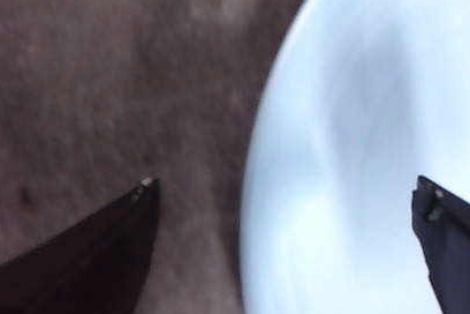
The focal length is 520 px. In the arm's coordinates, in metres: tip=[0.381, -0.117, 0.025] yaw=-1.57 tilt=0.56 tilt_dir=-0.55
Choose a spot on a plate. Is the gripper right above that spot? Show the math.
Plate: at (463, 51)
Where the gripper would land: (275, 192)
Offset right in the image: about 0.065 m
Offset up in the image: about 0.042 m
Image right, in the arm's axes = (cos(yaw), sin(yaw)) = (cos(-1.57), sin(-1.57)) = (0.001, -1.000)
Image up, in the arm's axes = (-sin(yaw), cos(yaw)) = (1.000, 0.001)
Move = offset right * image right + offset up * image up = 0.065 * (0.001, -1.000) + 0.042 * (1.000, 0.001) = (0.042, -0.065) m
Goal = tip + move = (0.381, -0.117) + (0.042, -0.065) = (0.423, -0.182) m
Length of the move = sqrt(0.042^2 + (-0.065)^2) = 0.077 m
Lined up (within 0.02 m)? 0.077 >= 0.02, so no
